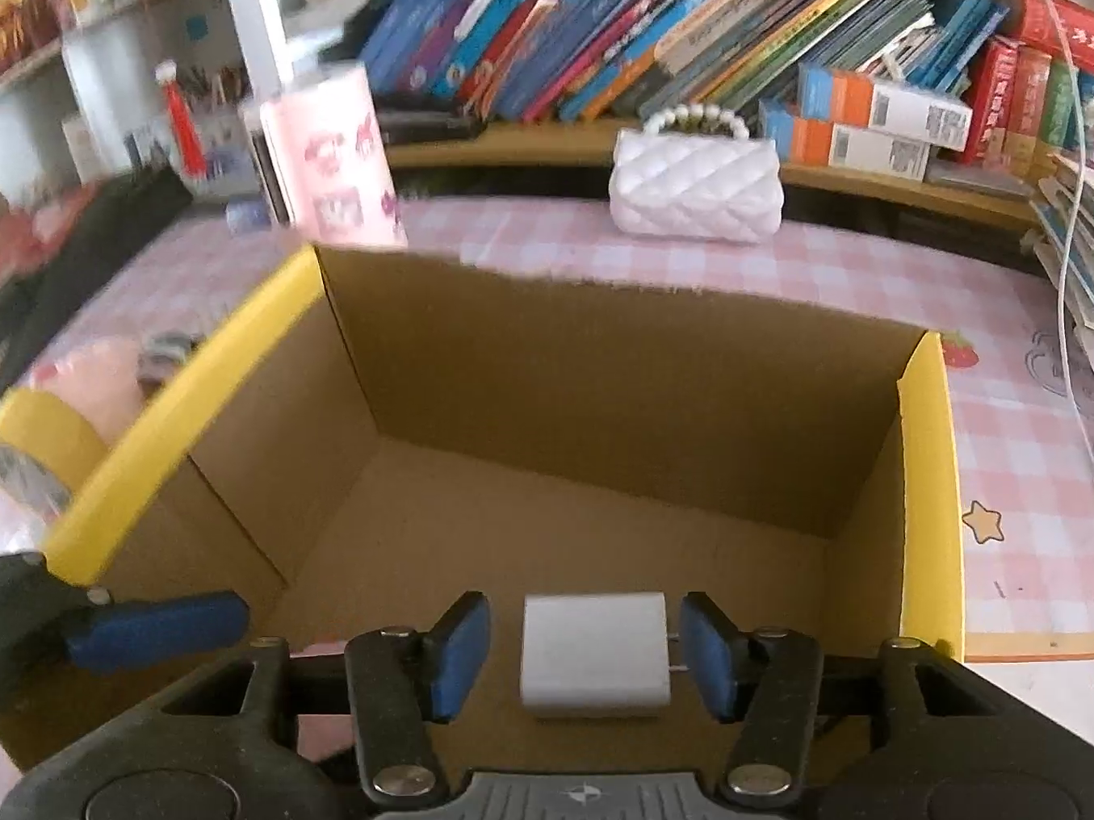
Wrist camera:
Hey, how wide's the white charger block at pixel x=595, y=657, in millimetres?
51
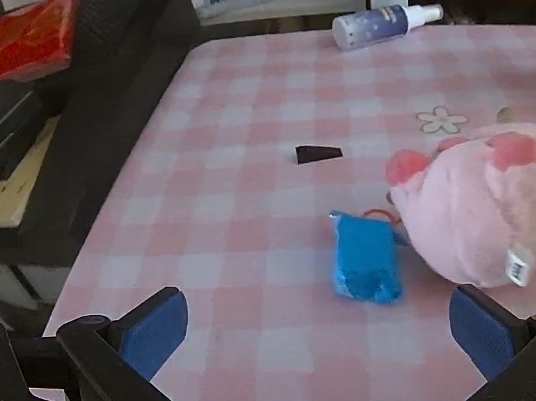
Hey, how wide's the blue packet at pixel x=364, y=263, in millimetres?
32
